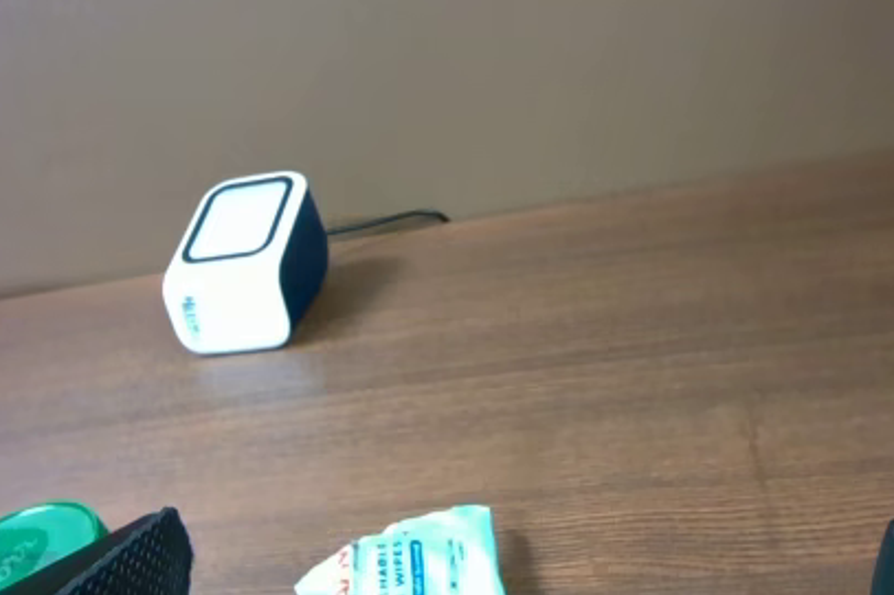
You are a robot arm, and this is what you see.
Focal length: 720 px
(1) Estimate the left/right move needed to align the gripper with the green-lidded jar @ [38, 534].
Solution: left: 170mm
(2) Say the depth of the green-lidded jar.
Solution: 242mm
